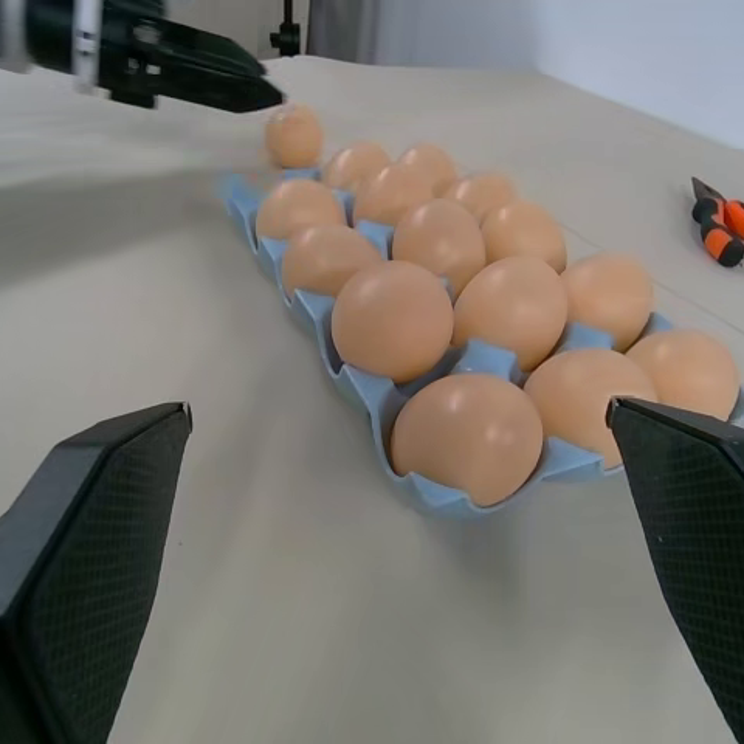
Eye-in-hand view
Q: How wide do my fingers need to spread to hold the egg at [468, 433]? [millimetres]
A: 42mm
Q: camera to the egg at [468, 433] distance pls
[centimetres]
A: 17.7cm
